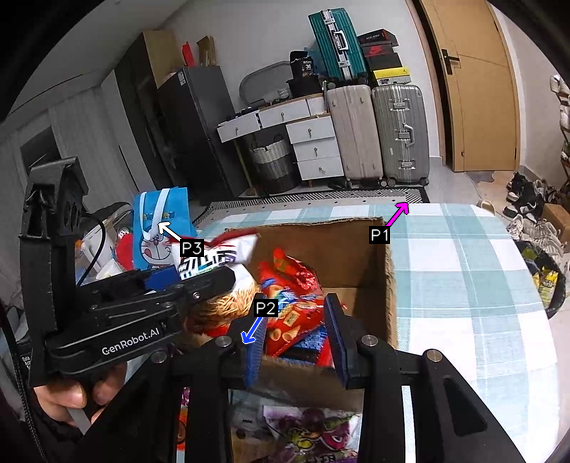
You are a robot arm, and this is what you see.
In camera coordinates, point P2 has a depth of 0.080 m.
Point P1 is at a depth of 0.444 m.
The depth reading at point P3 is 0.581 m.
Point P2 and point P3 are 0.646 m apart.
